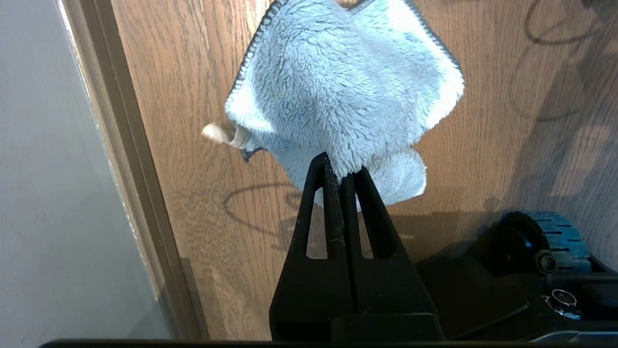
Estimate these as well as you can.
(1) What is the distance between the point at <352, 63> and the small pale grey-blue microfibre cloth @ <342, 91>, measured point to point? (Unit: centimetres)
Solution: 1.3 cm
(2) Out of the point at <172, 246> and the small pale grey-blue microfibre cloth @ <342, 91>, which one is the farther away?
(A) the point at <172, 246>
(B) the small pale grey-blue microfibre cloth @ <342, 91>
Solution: A
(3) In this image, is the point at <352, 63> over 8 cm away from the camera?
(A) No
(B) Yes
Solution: B
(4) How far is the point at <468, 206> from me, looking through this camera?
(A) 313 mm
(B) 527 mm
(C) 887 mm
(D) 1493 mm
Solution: B
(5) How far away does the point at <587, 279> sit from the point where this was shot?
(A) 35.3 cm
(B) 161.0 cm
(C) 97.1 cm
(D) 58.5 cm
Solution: A
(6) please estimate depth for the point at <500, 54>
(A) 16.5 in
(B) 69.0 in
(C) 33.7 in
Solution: A
